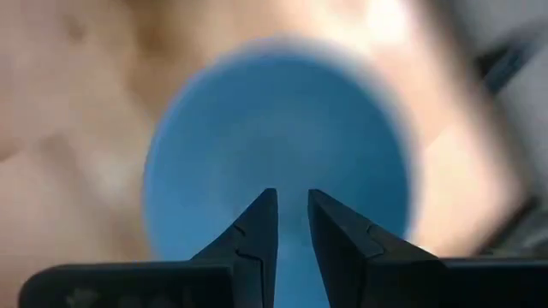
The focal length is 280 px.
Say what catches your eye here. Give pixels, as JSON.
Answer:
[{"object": "blue bowl", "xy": [274, 128]}]

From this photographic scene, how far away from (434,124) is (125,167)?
25.6 centimetres

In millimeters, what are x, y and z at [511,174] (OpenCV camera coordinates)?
(237, 21, 274)

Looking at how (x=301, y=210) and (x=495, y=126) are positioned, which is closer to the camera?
(x=301, y=210)

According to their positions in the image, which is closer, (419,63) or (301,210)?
(301,210)

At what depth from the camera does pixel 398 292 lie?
0.164 ft

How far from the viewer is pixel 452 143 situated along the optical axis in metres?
0.256

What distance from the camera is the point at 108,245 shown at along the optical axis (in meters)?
0.178

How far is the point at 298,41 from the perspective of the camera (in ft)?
0.719

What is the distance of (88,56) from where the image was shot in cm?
17.9

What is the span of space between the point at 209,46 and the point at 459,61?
23.2 centimetres

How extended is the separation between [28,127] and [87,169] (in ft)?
0.137

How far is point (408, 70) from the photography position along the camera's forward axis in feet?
0.808

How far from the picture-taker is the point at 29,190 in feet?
0.550

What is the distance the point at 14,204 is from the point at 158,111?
10.0 centimetres

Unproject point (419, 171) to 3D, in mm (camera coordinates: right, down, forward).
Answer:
(129, 16, 245)

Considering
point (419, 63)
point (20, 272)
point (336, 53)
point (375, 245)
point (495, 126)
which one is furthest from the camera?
point (495, 126)

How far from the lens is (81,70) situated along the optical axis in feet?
0.583
